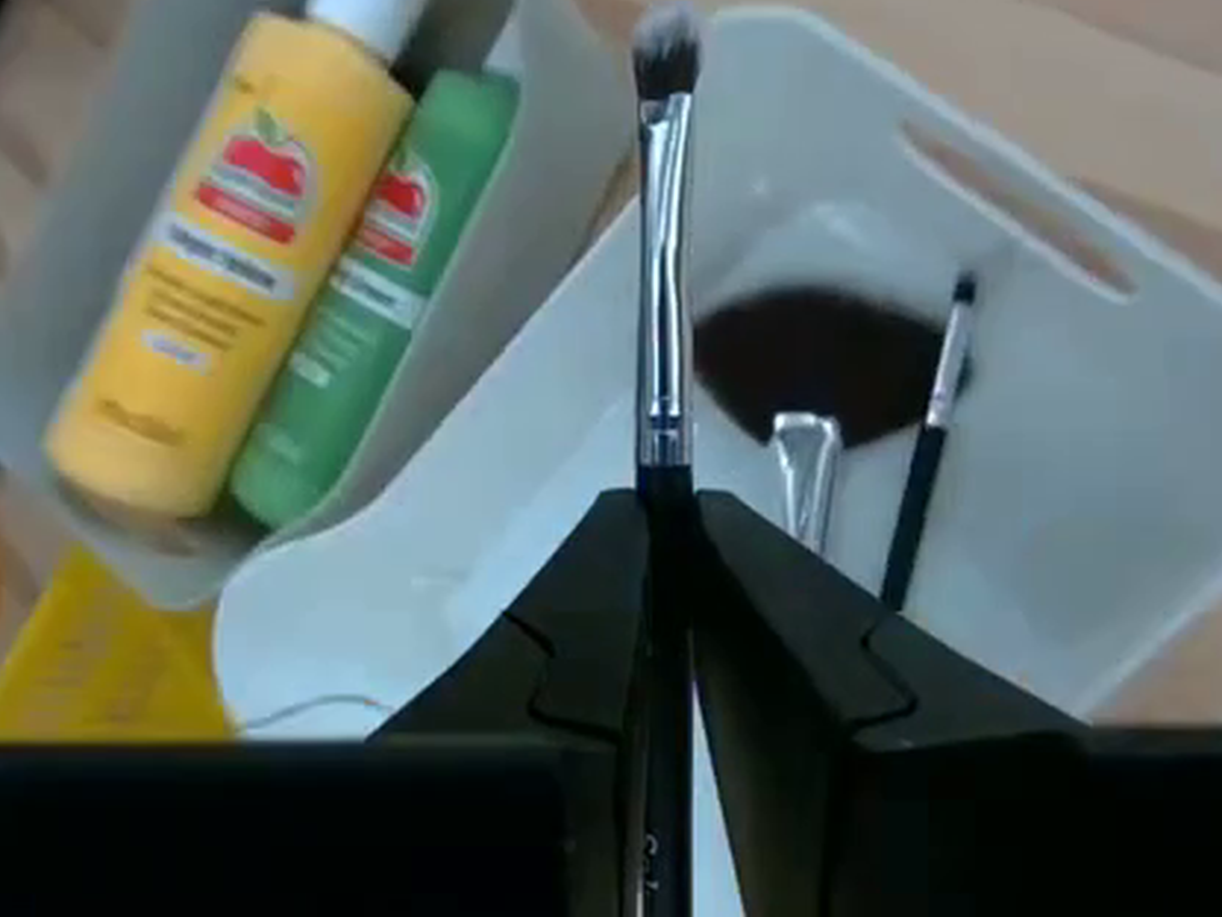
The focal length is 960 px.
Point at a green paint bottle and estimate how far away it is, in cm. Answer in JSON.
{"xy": [365, 301], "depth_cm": 25.9}
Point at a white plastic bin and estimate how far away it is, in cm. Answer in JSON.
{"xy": [1188, 448], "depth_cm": 20.6}
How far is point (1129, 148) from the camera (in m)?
0.23
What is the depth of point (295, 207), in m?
0.25
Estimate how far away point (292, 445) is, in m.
0.26
